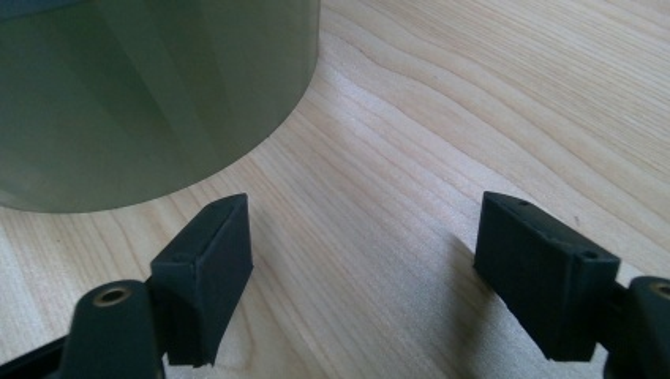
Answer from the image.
Operator: How far into the scene is pixel [602, 98], counting from the camera?
Robot: 138 mm
Operator: From the camera, how far is pixel [286, 338]?
Robot: 95 mm
Operator: pixel [410, 326] vs pixel [601, 296], which is further away
Robot: Pixel [410, 326]
Operator: Give the 3D distance separating pixel [60, 141] and pixel [410, 326].
Robot: 103 mm
